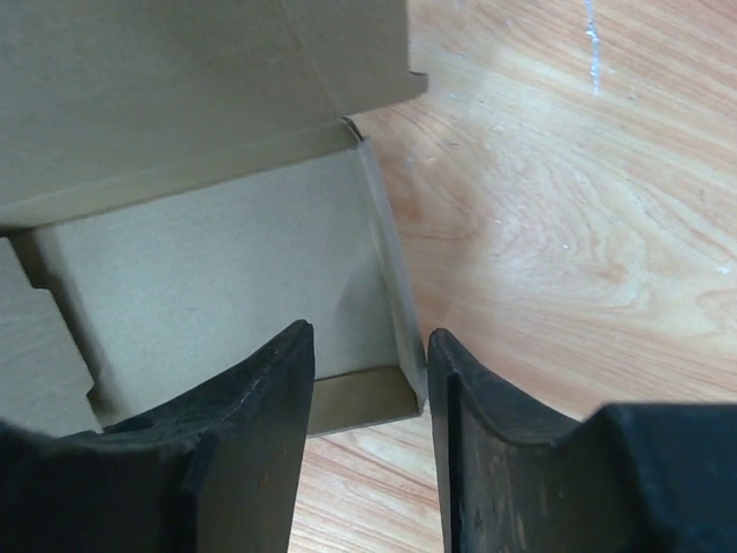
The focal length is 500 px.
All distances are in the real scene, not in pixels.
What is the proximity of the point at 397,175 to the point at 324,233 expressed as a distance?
0.031 m

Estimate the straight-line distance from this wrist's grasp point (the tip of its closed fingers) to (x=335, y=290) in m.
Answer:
0.026

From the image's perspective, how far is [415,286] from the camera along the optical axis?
16.9 centimetres

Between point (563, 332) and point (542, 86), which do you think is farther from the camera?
point (563, 332)

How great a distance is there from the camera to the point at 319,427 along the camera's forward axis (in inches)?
6.95

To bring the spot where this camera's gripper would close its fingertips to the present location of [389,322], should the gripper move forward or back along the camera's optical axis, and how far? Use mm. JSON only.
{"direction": "forward", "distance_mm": 22}

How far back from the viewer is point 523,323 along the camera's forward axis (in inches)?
6.63

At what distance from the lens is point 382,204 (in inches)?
6.24

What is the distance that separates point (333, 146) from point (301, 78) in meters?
0.023

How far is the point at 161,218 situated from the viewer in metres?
0.168

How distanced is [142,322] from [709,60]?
20.2cm

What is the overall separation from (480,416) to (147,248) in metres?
0.136

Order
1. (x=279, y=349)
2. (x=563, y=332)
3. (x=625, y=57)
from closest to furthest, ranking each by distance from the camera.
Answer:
1. (x=279, y=349)
2. (x=625, y=57)
3. (x=563, y=332)

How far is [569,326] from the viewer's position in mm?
167

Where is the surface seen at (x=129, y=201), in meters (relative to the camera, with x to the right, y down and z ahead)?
(-0.079, -0.025, 0.166)

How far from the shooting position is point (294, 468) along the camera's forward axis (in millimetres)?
120

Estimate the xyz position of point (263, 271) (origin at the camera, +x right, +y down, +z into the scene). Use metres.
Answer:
(-0.036, -0.002, 0.170)

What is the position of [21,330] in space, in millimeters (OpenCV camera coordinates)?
(-122, 19, 177)

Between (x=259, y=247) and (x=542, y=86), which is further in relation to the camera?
(x=259, y=247)

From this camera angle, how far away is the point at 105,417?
0.191 metres

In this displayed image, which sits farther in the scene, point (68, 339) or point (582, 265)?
point (68, 339)

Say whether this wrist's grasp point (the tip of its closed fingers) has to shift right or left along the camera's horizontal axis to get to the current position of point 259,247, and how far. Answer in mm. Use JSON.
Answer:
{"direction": "left", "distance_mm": 37}

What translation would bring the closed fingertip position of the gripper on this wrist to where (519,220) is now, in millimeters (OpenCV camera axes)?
(49, -35, 10)

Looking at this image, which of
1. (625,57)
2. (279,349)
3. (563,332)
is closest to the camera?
(279,349)

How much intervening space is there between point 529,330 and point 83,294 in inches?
6.18

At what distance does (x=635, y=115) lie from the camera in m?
0.146

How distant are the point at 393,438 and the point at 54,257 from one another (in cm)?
13.7
